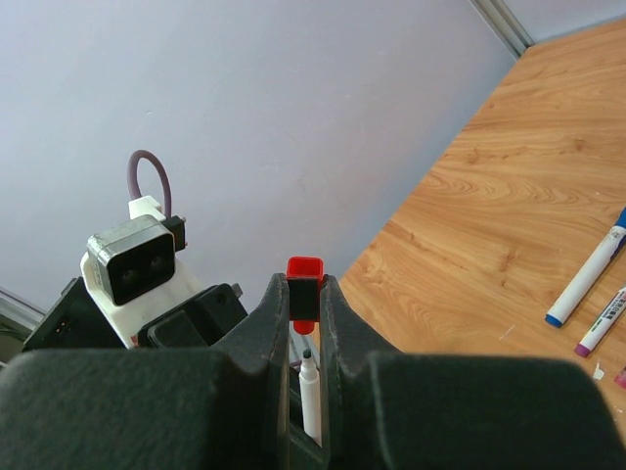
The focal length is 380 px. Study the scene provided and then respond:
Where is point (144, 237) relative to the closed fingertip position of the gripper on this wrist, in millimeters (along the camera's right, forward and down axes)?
(-87, 63, -17)

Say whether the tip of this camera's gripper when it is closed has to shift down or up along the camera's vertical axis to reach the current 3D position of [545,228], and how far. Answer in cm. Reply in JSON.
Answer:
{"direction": "up", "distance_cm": 2.4}

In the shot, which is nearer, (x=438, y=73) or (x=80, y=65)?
(x=80, y=65)

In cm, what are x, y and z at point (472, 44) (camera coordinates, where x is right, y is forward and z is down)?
(33.5, 77.6, -38.7)

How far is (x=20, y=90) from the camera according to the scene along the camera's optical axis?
0.62 meters

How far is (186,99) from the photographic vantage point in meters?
0.68

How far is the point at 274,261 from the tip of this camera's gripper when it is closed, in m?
0.65

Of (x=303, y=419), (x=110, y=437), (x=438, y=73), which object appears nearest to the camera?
(x=110, y=437)

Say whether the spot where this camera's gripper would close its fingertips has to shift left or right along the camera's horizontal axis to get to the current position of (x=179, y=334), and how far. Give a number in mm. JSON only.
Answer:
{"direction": "left", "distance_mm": 66}

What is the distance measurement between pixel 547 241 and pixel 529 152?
0.596 ft

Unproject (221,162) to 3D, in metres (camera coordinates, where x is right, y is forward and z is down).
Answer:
(-0.169, 0.725, -0.134)

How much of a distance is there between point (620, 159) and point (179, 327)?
1.599 ft

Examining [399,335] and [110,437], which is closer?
[110,437]

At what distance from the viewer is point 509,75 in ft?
2.42

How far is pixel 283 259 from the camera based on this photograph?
0.80m

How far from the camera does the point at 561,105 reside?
557 millimetres

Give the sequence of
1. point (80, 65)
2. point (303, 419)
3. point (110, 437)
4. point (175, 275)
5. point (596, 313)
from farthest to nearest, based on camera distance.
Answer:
point (80, 65)
point (596, 313)
point (175, 275)
point (303, 419)
point (110, 437)

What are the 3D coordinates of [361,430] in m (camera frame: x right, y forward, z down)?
(0.005, 0.040, 0.021)

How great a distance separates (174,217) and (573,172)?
18.40 inches

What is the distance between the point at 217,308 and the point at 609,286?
349 millimetres

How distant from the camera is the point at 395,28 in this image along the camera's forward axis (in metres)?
0.73

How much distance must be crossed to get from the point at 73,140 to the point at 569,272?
29.80 inches

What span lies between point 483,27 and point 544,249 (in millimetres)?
566

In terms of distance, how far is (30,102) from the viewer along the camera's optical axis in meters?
0.63

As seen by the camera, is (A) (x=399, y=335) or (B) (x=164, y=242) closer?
(B) (x=164, y=242)

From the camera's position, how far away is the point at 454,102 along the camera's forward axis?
796mm

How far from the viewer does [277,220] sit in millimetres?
776
